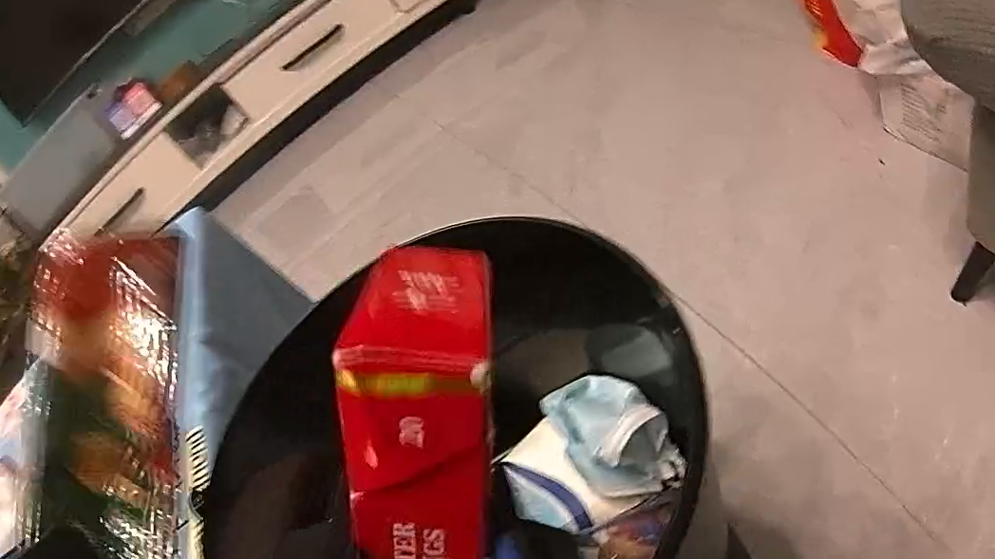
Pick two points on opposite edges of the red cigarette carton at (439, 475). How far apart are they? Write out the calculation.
Real size ≈ 2.2 cm
Endpoints: (347, 475), (489, 476)
Apparent size = √((489 - 347)² + (476 - 475)²) = 142 px
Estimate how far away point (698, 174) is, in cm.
81.3
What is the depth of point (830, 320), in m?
0.56
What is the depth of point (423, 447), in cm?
8.7
